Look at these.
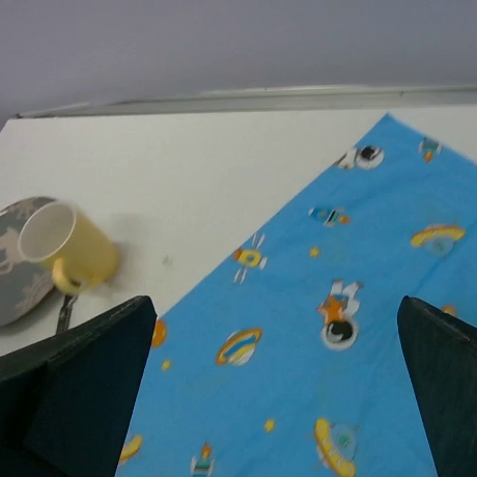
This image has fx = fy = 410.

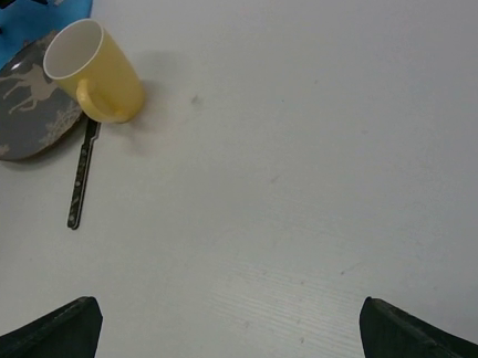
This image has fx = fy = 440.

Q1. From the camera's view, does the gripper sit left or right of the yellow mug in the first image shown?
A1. Right

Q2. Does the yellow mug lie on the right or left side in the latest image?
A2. Left

